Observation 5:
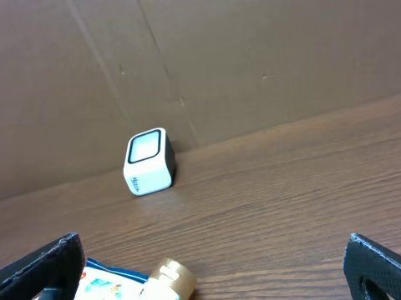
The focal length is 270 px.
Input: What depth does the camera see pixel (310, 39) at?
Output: 51.9 centimeters.
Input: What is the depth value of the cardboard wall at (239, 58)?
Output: 55.8 centimeters.
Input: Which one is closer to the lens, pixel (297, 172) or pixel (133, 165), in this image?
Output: Pixel (297, 172).
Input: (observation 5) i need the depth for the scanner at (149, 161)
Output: 52.8 centimeters.
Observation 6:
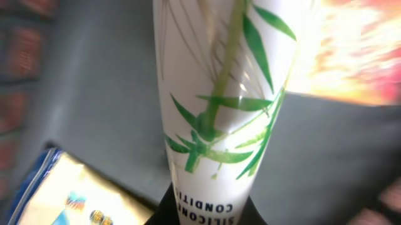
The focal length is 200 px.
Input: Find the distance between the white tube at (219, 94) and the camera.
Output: 6.8 centimeters.
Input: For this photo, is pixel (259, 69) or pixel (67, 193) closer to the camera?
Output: Pixel (259, 69).
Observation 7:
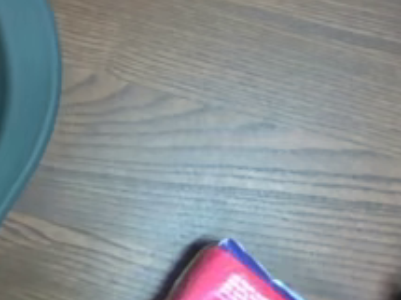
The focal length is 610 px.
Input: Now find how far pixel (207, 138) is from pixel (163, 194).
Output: 5.7 centimeters.
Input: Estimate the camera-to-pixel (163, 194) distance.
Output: 48.2 centimeters.
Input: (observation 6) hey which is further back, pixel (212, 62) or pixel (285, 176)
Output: Pixel (285, 176).
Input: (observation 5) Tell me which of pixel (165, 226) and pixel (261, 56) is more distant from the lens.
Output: Pixel (261, 56).
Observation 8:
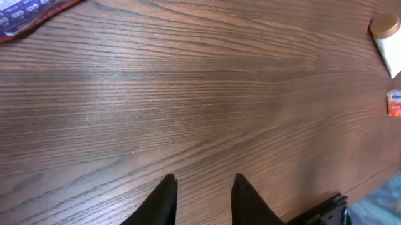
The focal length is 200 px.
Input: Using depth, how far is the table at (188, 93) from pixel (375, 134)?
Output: 59.9 centimeters.
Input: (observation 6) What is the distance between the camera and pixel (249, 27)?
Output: 6.6 centimeters.
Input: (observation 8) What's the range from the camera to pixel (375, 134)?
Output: 56.5 centimeters.
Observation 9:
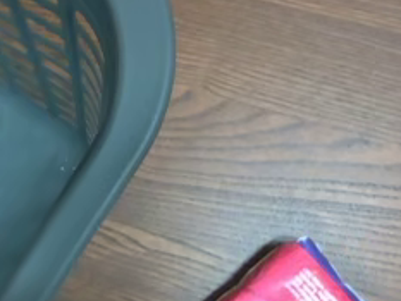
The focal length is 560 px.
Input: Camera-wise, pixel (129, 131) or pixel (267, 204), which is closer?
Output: Pixel (129, 131).
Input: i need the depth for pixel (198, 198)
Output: 46.0 centimeters.
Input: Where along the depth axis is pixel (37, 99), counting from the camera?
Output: 41.3 centimeters.
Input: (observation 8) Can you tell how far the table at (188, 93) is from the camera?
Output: 25.4 centimeters.
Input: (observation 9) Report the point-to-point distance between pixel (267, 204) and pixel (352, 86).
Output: 11.8 centimeters.
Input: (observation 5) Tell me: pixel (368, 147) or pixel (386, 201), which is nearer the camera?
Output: Pixel (386, 201).
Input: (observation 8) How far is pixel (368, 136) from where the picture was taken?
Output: 54.2 centimeters.
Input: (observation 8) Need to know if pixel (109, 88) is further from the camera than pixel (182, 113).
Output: No.
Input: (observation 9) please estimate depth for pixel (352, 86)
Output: 48.8 centimeters.
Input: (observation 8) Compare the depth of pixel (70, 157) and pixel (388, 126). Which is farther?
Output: Pixel (388, 126).
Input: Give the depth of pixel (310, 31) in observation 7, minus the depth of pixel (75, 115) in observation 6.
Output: 38.4 centimeters.
